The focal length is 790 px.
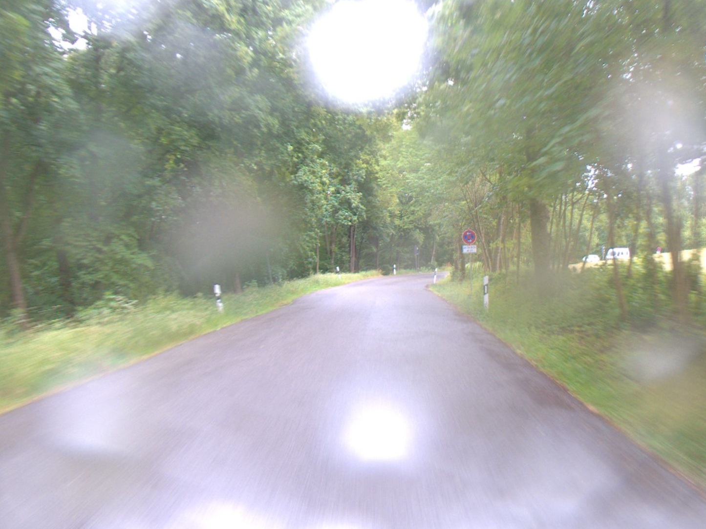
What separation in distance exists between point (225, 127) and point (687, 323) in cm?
2235

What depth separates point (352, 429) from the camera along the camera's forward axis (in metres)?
6.92

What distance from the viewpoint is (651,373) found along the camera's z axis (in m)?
10.8

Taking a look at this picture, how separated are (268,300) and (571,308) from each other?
1275cm

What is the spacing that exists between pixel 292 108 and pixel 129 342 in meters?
22.0

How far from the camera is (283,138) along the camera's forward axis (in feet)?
98.7

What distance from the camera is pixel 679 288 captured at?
45.8 ft

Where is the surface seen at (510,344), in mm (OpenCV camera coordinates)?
(2833, 1367, 14164)

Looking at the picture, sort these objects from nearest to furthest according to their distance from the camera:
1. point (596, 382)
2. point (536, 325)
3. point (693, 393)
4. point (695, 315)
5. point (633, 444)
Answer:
1. point (633, 444)
2. point (693, 393)
3. point (596, 382)
4. point (695, 315)
5. point (536, 325)

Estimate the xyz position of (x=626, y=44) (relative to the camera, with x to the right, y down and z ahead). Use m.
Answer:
(3.33, -2.56, 9.47)

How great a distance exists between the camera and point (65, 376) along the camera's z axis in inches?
422

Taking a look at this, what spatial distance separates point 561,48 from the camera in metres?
9.49

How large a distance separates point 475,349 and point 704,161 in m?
7.61

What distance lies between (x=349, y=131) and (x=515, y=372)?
25125 mm

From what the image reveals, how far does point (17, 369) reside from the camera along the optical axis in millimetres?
9556

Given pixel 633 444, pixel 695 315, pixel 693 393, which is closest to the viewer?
pixel 633 444

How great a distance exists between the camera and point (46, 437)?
693cm

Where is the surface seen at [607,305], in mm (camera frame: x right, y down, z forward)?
(5450, 848, 16809)

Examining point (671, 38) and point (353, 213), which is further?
point (353, 213)

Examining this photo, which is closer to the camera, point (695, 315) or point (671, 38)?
point (671, 38)

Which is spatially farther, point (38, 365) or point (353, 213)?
point (353, 213)

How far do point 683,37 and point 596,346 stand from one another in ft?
18.6

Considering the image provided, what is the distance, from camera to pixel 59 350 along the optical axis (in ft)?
36.7
